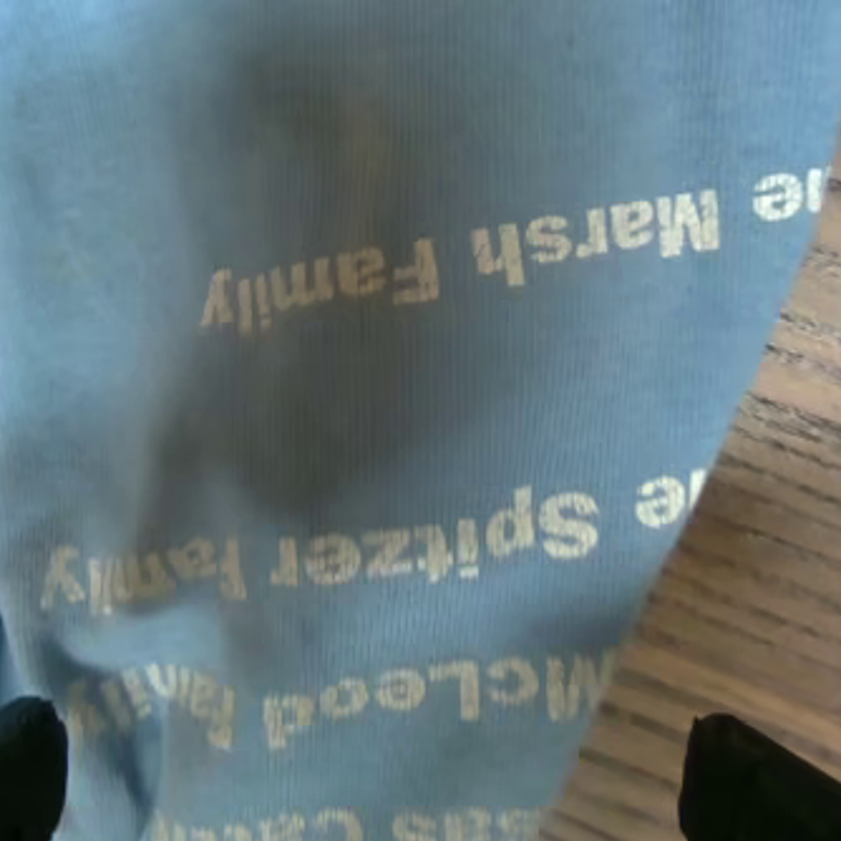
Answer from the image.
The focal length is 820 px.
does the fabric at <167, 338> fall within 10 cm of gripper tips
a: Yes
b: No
a
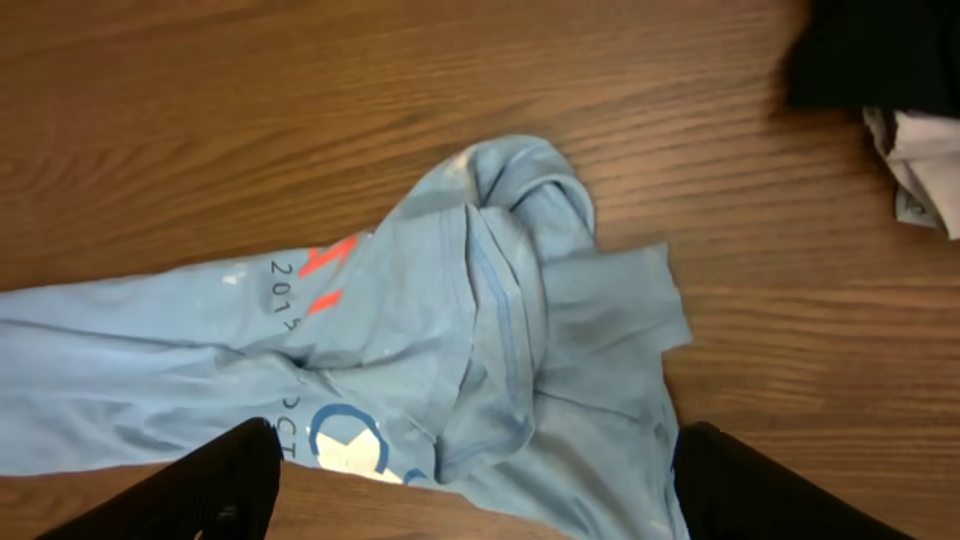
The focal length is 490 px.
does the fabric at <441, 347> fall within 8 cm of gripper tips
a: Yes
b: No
b
